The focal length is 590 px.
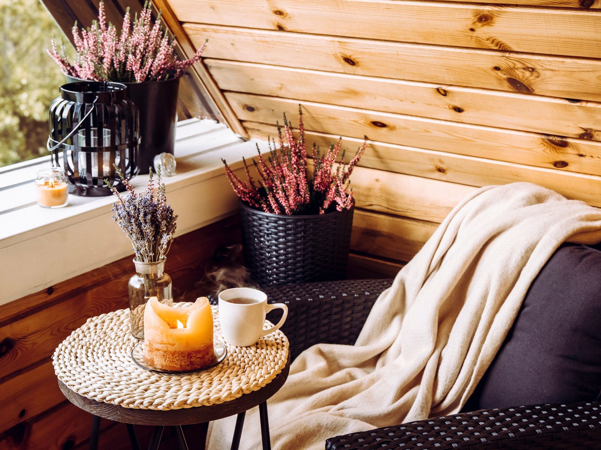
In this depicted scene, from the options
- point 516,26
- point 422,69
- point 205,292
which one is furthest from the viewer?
point 205,292

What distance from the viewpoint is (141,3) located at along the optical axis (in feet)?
6.14

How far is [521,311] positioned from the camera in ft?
4.31

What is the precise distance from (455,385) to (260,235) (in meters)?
0.74

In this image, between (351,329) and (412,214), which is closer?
(351,329)

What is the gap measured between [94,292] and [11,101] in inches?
153

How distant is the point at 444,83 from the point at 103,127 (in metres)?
0.89

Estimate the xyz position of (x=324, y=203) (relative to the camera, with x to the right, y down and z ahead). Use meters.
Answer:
(0.07, -0.06, 1.80)

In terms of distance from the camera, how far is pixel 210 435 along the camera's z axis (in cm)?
141

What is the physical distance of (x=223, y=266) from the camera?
2.02 metres

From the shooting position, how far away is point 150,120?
1728 mm

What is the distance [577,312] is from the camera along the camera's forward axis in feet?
3.81

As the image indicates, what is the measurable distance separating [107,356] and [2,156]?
14.2 ft

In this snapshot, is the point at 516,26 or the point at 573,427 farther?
the point at 516,26

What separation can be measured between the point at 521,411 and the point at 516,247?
1.31ft

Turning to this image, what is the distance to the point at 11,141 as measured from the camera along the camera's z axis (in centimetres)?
486

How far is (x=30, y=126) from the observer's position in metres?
4.97

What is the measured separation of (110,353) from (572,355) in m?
0.90

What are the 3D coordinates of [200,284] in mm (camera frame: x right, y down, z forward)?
(-327, 197, 1924)

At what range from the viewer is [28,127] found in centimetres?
496

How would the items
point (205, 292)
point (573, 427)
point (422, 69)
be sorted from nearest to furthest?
1. point (573, 427)
2. point (422, 69)
3. point (205, 292)

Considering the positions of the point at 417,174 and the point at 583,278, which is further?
the point at 417,174

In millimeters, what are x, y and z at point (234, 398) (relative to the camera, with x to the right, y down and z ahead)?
(-113, 299, 1008)
